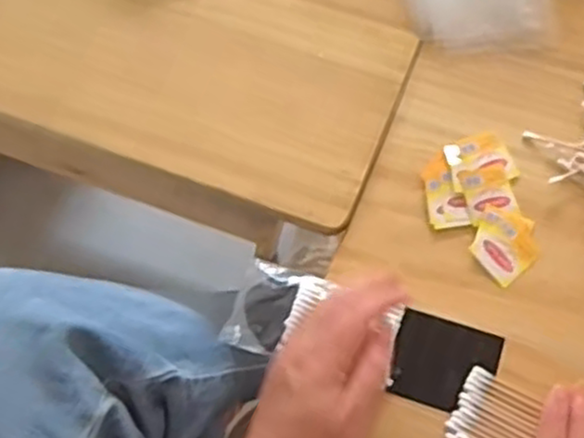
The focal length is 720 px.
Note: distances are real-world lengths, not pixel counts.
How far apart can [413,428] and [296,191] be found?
18.9 cm

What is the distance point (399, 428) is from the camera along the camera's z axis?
1.599ft

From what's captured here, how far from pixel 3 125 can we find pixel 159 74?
0.617 meters

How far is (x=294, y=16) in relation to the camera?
2.038ft

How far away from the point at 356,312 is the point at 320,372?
42 millimetres

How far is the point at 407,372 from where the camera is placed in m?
0.497

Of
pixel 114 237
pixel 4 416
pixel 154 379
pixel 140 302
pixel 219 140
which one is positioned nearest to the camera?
pixel 4 416

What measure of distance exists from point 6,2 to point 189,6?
0.552ft

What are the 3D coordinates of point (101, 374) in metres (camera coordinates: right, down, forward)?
(-0.113, 0.092, 0.454)

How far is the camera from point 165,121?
59.1 cm

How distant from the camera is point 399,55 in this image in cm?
59.6

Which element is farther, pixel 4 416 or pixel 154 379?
pixel 154 379

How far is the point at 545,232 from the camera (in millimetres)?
530

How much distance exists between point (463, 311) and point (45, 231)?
78.7 cm

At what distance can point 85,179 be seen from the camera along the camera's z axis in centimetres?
110.3

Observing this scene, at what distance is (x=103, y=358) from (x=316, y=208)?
18.4 cm

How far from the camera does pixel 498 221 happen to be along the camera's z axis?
532 millimetres

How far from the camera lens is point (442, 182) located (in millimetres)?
545

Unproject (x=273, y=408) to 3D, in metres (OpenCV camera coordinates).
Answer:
(-0.009, 0.106, 0.423)

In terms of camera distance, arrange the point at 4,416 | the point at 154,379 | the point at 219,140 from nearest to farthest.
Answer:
the point at 4,416
the point at 154,379
the point at 219,140

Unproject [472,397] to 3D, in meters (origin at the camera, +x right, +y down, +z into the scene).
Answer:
(0.122, 0.120, 0.491)

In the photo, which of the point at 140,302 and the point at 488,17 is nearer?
the point at 140,302

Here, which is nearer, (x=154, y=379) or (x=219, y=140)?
(x=154, y=379)
